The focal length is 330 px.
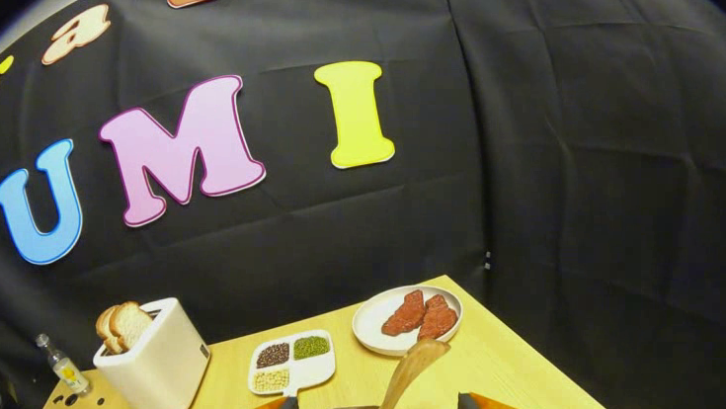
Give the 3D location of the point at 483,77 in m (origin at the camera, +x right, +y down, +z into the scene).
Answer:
(0.353, -0.456, 0.855)

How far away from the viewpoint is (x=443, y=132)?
2.877ft

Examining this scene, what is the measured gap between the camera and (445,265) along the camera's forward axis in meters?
0.922

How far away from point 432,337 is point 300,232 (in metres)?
0.423

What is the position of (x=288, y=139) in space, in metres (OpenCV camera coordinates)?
(-0.171, -0.176, 0.722)

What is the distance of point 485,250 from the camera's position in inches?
38.62

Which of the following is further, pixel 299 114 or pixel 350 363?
pixel 299 114

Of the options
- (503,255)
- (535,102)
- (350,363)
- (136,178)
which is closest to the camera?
(350,363)

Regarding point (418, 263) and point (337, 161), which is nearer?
point (337, 161)

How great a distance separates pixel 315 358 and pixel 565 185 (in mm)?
735

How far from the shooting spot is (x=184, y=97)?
0.616 meters

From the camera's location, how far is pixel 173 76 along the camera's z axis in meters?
0.598

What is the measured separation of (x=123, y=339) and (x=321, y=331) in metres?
0.362

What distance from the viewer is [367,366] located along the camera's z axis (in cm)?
43.4

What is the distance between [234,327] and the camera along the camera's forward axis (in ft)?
2.289

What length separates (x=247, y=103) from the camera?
67.7cm

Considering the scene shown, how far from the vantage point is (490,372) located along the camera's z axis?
351mm

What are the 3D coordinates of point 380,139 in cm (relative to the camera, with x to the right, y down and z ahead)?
(4.4, -19.1, 80.7)

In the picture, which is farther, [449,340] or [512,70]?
[512,70]

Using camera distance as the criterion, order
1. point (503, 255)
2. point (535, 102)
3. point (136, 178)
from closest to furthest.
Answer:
1. point (136, 178)
2. point (535, 102)
3. point (503, 255)

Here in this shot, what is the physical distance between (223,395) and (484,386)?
1.376ft

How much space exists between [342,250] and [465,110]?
0.596m
